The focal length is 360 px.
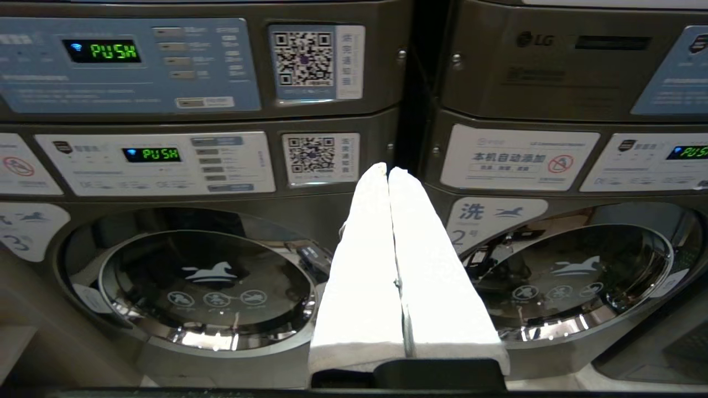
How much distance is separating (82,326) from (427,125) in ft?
3.269

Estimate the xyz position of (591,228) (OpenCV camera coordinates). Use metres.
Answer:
(0.427, 0.049, 0.654)

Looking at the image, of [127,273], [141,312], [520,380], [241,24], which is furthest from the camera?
[520,380]

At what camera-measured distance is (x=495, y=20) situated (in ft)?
1.245

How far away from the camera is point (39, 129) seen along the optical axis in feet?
1.451

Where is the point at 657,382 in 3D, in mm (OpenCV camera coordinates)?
(989, 596, 1182)

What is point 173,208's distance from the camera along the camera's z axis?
22.39 inches

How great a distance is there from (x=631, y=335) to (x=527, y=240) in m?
0.731

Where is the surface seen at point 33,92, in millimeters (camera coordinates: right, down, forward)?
(-359, -121, 404)

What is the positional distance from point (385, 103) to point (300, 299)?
49.0 cm

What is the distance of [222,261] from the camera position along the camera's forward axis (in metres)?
0.687

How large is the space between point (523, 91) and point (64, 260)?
2.670 ft

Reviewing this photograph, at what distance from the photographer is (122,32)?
36.3 cm

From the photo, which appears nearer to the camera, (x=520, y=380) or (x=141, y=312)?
(x=141, y=312)

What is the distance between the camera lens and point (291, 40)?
1.266ft

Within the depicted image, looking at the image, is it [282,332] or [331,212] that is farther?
[282,332]

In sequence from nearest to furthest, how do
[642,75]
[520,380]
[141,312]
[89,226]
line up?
[642,75]
[89,226]
[141,312]
[520,380]

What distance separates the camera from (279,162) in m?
0.499

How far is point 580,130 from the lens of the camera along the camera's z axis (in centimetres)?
47.2

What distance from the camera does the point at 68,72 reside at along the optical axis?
38.9 cm

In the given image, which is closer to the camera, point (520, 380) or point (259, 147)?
point (259, 147)

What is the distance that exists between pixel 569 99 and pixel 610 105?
5.5 cm

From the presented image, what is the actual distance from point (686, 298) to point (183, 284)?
1.169 m
